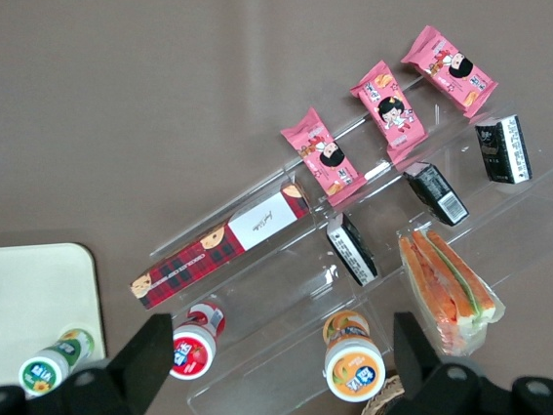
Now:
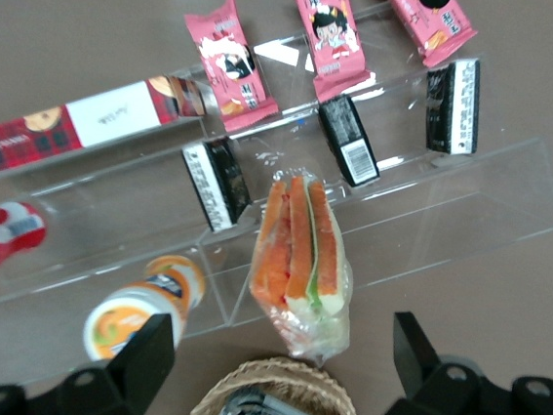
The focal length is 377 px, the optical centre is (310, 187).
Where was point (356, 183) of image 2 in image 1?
[454, 223]
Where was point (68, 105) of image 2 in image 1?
[229, 224]
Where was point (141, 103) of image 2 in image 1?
[281, 207]
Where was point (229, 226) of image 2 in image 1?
[373, 278]
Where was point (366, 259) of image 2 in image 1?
hidden
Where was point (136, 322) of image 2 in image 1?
[359, 362]
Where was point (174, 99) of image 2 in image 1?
[302, 198]
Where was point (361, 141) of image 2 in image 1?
[450, 193]
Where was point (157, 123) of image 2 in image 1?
[295, 219]
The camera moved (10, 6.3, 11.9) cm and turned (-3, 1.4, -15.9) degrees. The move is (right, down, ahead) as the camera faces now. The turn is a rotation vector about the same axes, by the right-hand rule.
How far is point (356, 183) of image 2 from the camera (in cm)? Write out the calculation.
In image 1: (454, 223)
Lens distortion: small
With the camera's turn undone = (454, 223) rotated by (3, -1.4, 15.9) degrees = (430, 239)
Disparity in x = 430 - 356 = 74 px
Pixels from centre = 430 - 310 = 120 px
Depth = (focal length * move right - pixels from centre * move ahead) / disparity = (377 * 10 - 120 * 11.9) / 74 = (3770 - 1428) / 74 = 2342 / 74 = 31.6 cm
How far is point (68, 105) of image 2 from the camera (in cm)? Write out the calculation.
In image 1: (229, 224)
Lens distortion: small
With the camera's turn undone = (229, 224) rotated by (3, -1.4, 15.9) degrees = (215, 180)
Disparity in x = 215 - 68 = 147 px
Pixels from centre = 215 - 310 = -95 px
Depth = (focal length * move right - pixels from centre * move ahead) / disparity = (377 * 10 - (-95) * 11.9) / 147 = (3770 - (-1130.5)) / 147 = 4900.5 / 147 = 33.3 cm
